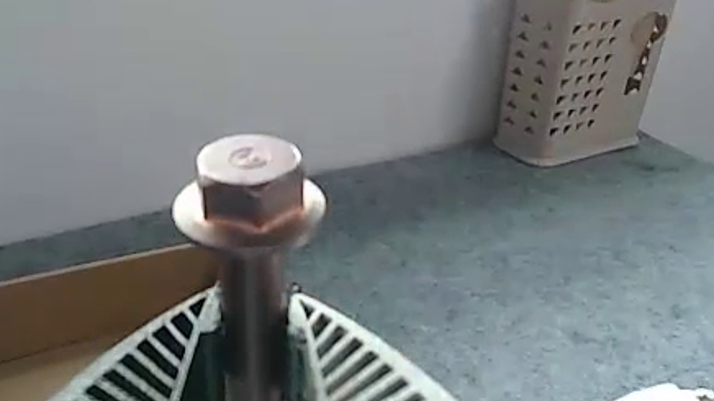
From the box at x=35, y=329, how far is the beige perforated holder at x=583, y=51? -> My estimate is 19.6 inches.
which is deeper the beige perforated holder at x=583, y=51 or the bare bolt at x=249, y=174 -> The beige perforated holder is deeper.
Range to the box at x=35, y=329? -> That's 16.2 inches.
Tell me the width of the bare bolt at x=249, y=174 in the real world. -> Close to 0.6 inches.
